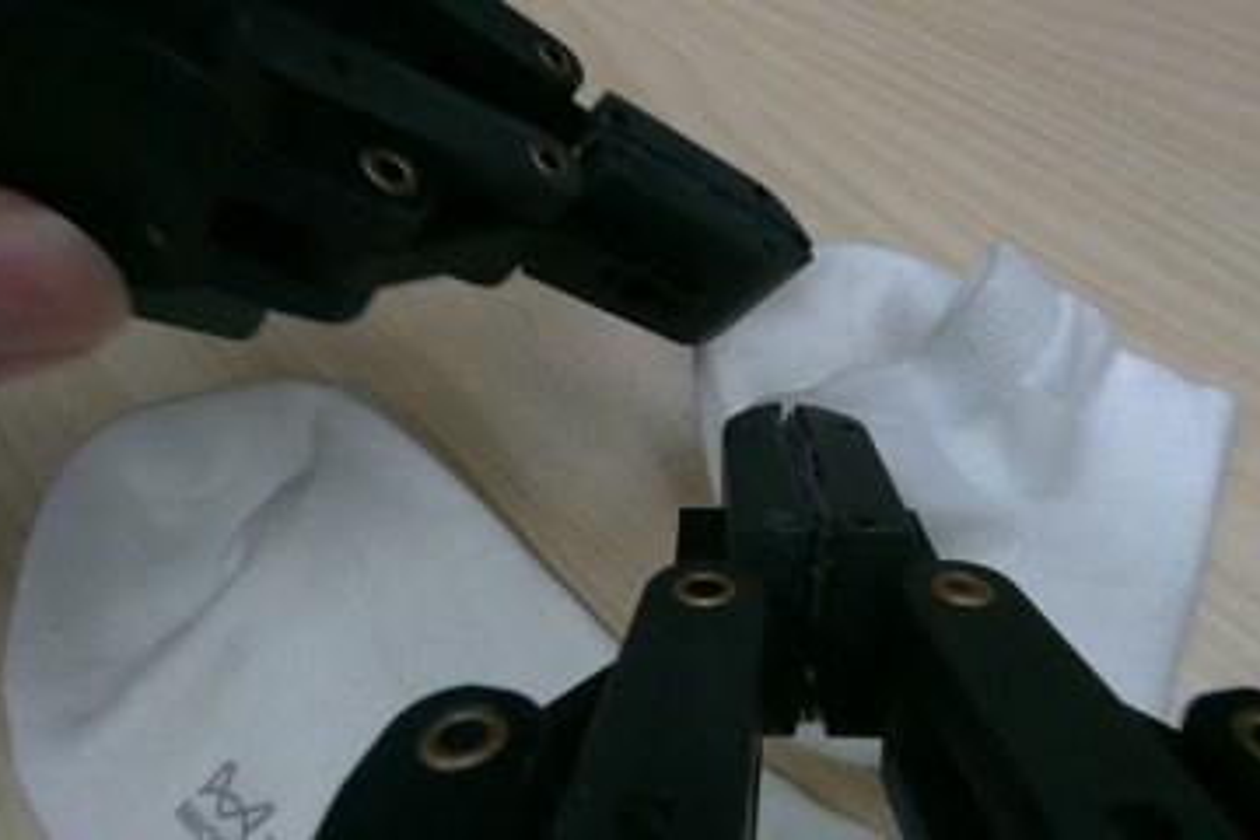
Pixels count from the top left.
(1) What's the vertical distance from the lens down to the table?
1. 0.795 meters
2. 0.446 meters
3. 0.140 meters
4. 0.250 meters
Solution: 3
